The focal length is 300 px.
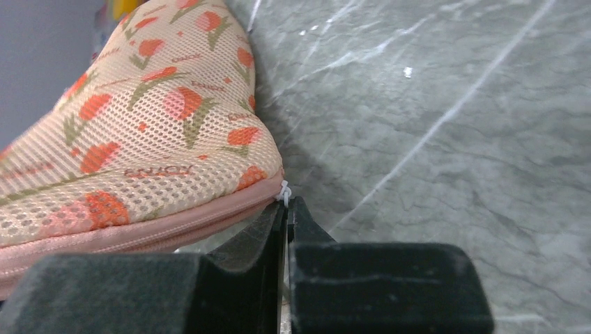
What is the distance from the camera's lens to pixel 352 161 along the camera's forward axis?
17.9cm

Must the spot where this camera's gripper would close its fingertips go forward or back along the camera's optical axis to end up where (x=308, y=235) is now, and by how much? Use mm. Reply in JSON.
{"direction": "back", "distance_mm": 58}

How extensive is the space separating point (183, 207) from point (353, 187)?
0.096 meters

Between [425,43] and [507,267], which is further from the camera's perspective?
[425,43]

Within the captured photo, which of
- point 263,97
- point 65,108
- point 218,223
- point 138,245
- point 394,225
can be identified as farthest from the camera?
point 263,97

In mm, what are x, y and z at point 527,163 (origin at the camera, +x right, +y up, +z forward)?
(94, 1, 124)

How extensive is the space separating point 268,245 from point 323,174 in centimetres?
11.0

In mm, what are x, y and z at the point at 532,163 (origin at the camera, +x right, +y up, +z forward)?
(95, 1, 122)

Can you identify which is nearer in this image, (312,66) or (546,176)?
(546,176)

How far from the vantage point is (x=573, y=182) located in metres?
0.114

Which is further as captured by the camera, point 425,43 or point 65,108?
point 65,108

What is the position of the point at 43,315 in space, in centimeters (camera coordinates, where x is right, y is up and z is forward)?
(-2.5, -1.5, 2.9)

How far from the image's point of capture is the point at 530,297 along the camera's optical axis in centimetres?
11.7

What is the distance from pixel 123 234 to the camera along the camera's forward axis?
10.8 centimetres

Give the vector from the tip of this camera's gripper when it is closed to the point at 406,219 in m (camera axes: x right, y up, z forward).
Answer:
(0.060, -0.009, 0.005)

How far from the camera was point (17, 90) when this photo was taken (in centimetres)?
56.7

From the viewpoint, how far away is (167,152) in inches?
6.07

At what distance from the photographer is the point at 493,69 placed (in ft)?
0.447

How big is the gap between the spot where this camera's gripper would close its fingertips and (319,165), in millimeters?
53

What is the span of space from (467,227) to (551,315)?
0.041m

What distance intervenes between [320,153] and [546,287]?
0.127m

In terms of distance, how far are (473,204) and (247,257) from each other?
109mm

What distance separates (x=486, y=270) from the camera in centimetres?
12.8

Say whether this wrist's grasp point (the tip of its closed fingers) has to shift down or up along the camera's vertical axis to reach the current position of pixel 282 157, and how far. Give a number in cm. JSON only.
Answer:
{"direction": "up", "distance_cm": 2.4}

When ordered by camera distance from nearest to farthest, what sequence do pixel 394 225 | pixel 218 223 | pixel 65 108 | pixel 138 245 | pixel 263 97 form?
pixel 138 245 < pixel 218 223 < pixel 394 225 < pixel 65 108 < pixel 263 97

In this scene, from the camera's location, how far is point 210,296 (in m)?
0.037

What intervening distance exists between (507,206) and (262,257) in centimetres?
11.0
